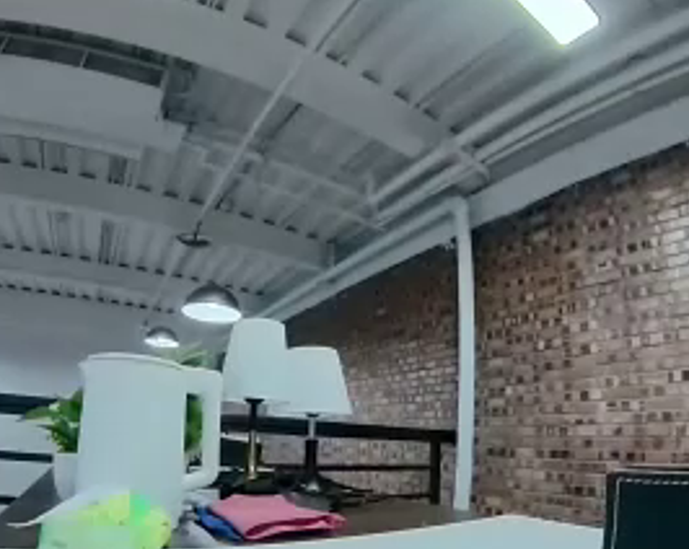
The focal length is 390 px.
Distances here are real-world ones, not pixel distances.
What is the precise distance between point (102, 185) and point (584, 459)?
381.5cm

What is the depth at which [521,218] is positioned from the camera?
239.2 cm

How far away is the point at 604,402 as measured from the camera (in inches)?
64.26

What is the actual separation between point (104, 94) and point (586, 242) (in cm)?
268.7

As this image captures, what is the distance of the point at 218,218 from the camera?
353.6 centimetres

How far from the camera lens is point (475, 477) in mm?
1994

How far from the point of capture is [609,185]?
6.517 feet

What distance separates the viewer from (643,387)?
4.986ft

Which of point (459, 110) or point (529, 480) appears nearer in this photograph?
point (529, 480)

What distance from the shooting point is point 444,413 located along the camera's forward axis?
8.067 feet

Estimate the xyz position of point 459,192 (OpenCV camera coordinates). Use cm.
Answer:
(79.8, -58.5, 282.6)

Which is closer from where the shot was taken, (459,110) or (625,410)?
(625,410)

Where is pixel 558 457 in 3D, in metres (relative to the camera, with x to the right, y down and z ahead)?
(1.089, 0.831, 1.689)

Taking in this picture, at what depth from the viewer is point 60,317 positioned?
4.196 meters

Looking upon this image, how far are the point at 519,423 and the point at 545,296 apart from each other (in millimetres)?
705

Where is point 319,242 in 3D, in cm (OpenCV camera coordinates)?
(-24.6, -33.2, 409.2)

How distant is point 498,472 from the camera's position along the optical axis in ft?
6.278

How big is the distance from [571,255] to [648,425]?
966 millimetres

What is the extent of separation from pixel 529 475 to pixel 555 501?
0.637 feet

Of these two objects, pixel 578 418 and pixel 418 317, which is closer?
pixel 578 418

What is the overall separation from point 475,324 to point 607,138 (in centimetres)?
131.4
